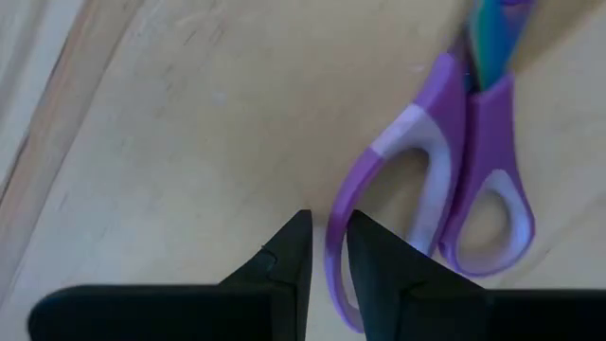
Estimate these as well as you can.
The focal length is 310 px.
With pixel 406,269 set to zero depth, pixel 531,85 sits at 4 cm.
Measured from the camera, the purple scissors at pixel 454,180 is 10 cm away.
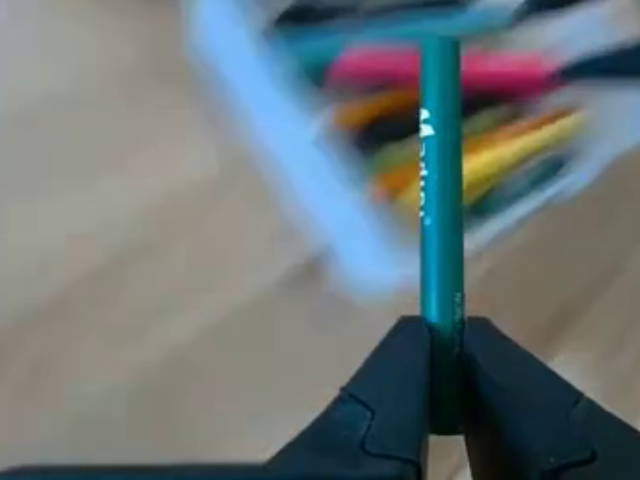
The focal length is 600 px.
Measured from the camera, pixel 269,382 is 18 cm away.
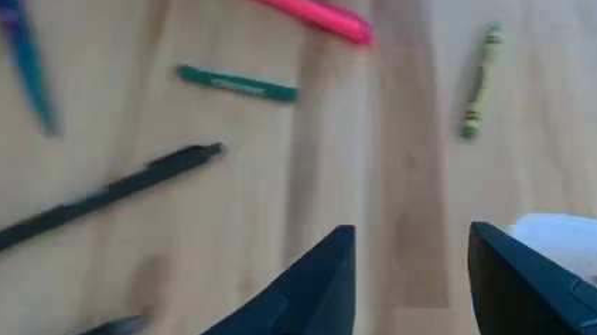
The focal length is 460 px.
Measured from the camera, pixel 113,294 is 24 cm away.
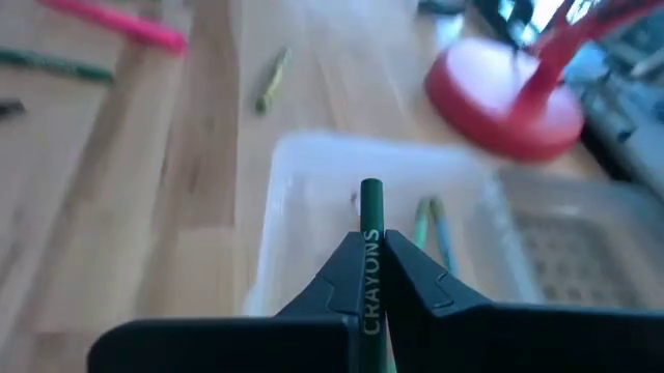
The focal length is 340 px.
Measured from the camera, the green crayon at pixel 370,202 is 11 cm away.
